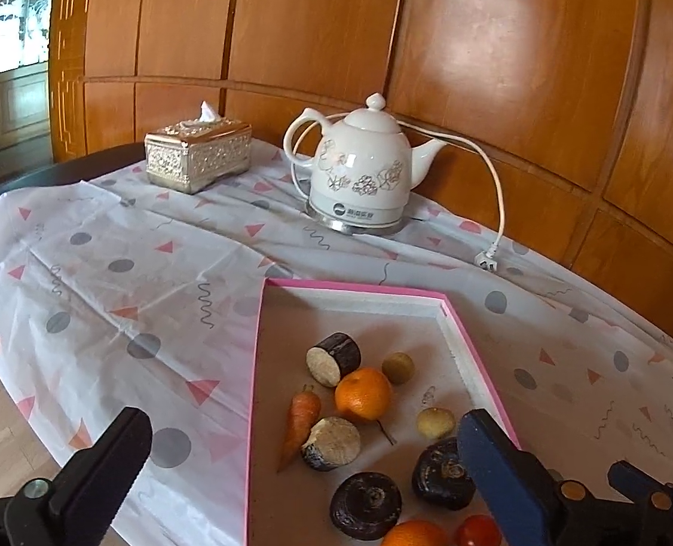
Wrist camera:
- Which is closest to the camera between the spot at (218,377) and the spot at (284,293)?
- The spot at (218,377)
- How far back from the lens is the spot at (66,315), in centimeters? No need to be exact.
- 28cm
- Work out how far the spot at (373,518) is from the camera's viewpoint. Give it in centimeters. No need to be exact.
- 17cm
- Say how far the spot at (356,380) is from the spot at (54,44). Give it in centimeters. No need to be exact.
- 275cm
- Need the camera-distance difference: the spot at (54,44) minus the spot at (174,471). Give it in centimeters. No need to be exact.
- 132cm
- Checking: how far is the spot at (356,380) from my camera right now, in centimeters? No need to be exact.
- 25cm
